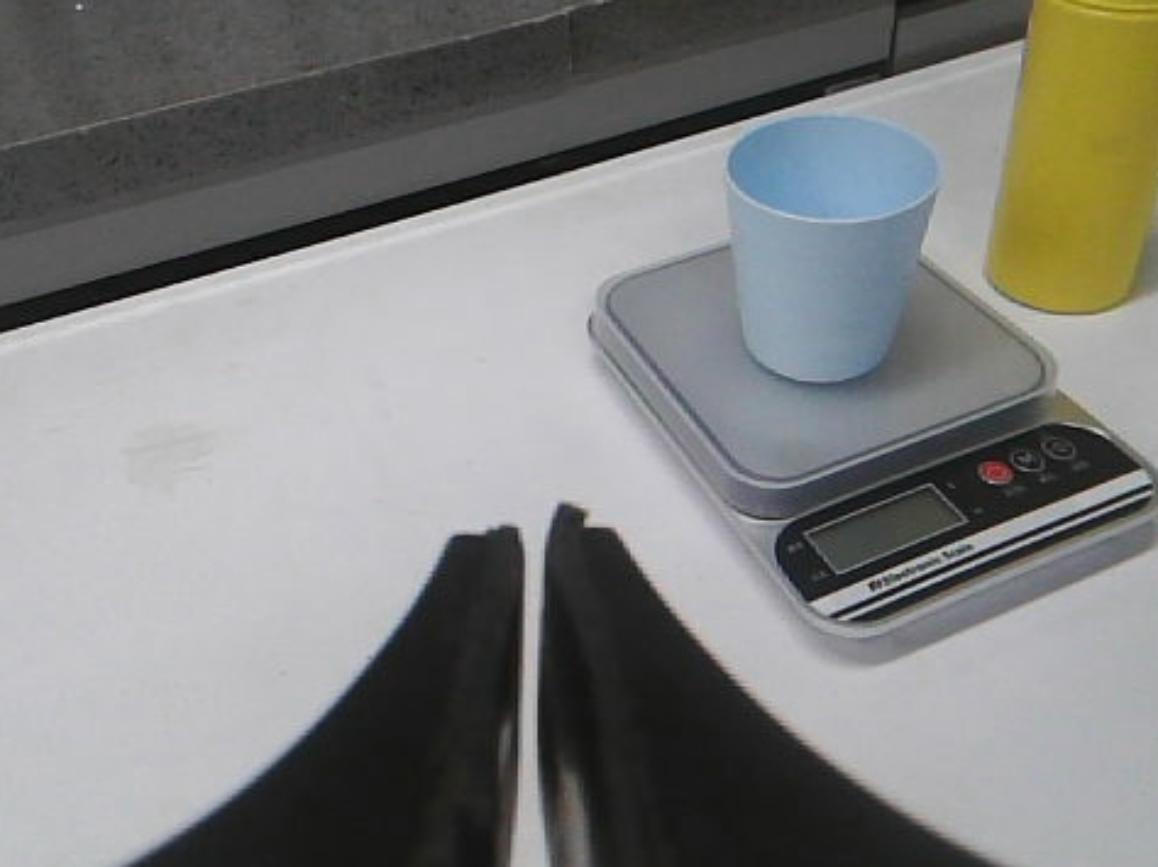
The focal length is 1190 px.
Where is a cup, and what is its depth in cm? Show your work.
Pixel: (831, 196)
Endpoints: (833, 116), (833, 379)
Size in pixels = 379 - 116 = 263 px
Actual size ≈ 10.0 cm
Distance from the camera = focal length × actual size / size in pixels = 1190 × 10.0 / 263 = 45.2 cm
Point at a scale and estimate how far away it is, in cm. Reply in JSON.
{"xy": [902, 494], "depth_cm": 43.5}
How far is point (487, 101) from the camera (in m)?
0.624
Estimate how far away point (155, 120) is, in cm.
56.5
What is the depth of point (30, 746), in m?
0.405
